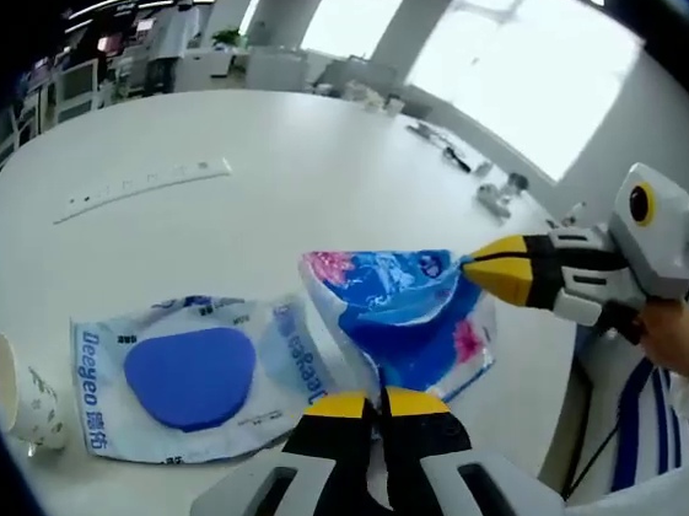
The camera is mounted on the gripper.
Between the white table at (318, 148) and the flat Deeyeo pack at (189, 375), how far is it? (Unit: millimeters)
477 mm
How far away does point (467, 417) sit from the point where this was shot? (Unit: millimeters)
200 mm
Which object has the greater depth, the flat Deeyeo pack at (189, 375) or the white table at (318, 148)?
the white table
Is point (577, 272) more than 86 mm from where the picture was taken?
yes
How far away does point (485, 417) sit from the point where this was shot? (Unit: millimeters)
204 mm
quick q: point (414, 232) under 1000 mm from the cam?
yes
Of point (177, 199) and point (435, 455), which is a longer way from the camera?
point (177, 199)
